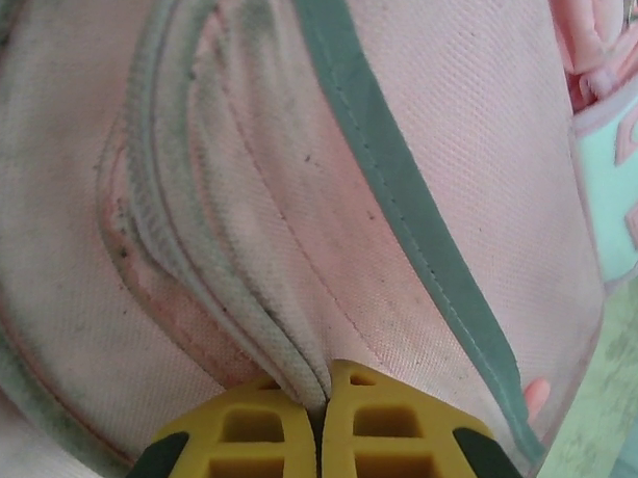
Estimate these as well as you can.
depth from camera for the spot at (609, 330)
roughly 458 millimetres
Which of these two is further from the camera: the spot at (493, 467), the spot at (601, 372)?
the spot at (601, 372)
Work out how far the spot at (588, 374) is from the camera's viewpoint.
roughly 455 millimetres
